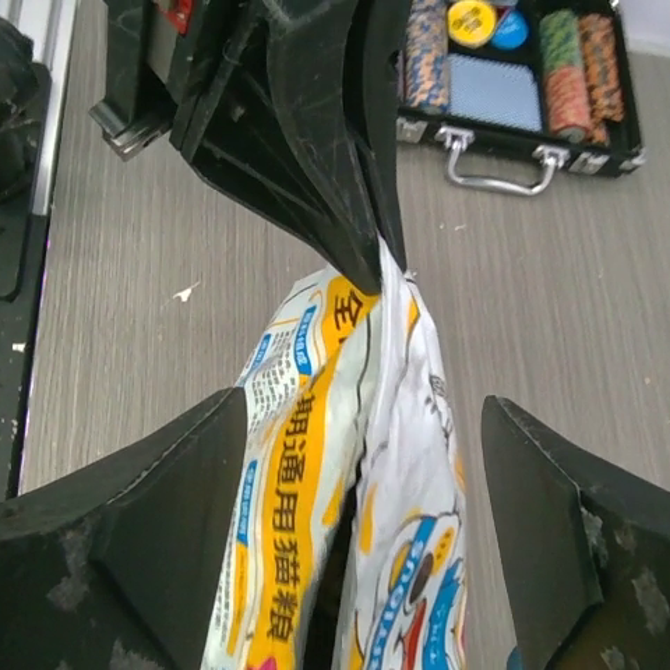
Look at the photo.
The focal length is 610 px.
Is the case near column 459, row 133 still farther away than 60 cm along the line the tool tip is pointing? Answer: no
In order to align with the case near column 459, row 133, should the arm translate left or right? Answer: right
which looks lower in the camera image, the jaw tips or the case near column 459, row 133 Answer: the jaw tips
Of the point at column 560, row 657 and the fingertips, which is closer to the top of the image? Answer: the fingertips
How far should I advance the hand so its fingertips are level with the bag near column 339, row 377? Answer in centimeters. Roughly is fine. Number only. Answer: 4
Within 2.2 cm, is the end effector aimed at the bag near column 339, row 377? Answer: no
